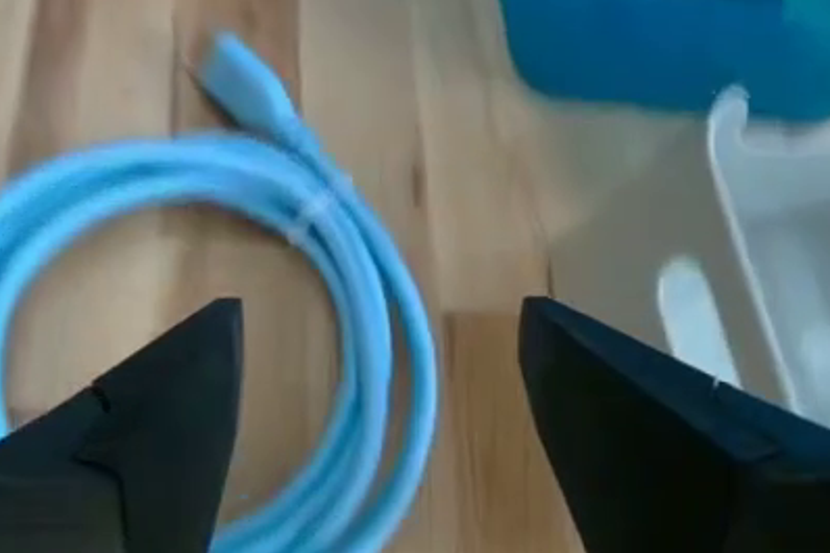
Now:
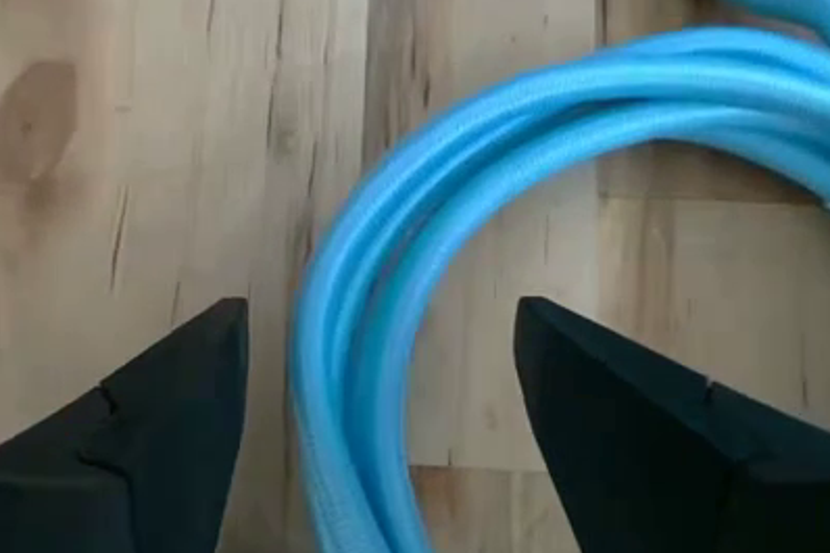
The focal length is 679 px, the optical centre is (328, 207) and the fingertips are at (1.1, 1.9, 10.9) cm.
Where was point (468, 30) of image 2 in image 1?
[85, 133]
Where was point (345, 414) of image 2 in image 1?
out of view
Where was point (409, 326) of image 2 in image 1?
[14, 299]
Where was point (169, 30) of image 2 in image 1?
out of view
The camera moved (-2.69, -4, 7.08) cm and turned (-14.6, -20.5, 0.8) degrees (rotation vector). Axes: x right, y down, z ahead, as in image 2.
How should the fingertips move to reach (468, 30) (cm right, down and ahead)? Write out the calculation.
In image 1: (85, 133)
Lens distortion: small
With the camera's turn undone = (85, 133) rotated by (14.6, 20.5, -0.8) degrees = (330, -41)
Shift in x = 330 − 468 = -138 px
Pixels from centre = 330 − 328 = 2 px
Depth = (focal length × move right − pixels from centre × move ahead) / shift = (679 × (-2.69) − 2 × 7.08) / (-138) = (-1826.51 − 14.16) / (-138) = -1840.67 / (-138) = 13.3 cm
Right of the camera = (x − centre x) × depth / focal length = (468 − 328) × 13.3 / 679 = 2.7 cm
Down from the camera = (y − centre y) × depth / focal length = (30 − 207) × 13.3 / 679 = -3.5 cm
Offset = (right, down, depth) − fingertips = (2.7, -3.5, 13.3) − (1.1, 1.9, 10.9) = (1.6, -5.4, 2.4) cm
Would closing now pinch that exact spot? no
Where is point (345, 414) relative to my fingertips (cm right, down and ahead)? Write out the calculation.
In image 1: out of view, so can't triangulate
Depth by eye ≈ 10.2 cm
Right of the camera = (x − centre x) × depth / focal length = (345 − 328) × 10.2 / 679 = 0.3 cm
Down from the camera = (y − centre y) × depth / focal length = (414 − 207) × 10.2 / 679 = 3.1 cm
Offset = (right, down, depth) − fingertips = (0.3, 3.1, 10.2) − (1.1, 1.9, 10.9) = (-0.8, 1.2, -0.7) cm
Would closing now pinch that exact spot? yes
